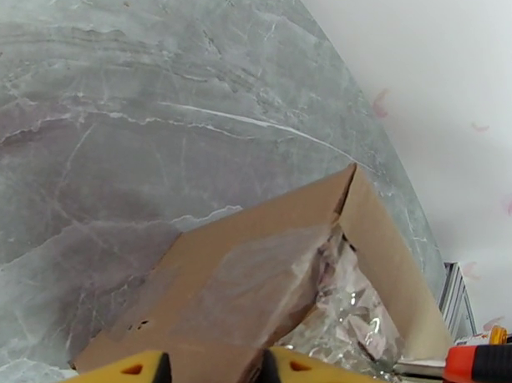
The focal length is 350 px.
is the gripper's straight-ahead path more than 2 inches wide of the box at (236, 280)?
No
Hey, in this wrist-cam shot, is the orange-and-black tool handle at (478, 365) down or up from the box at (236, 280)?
down
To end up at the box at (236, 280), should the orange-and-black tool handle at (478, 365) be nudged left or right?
left
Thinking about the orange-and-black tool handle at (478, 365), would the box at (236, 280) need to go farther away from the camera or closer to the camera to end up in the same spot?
closer
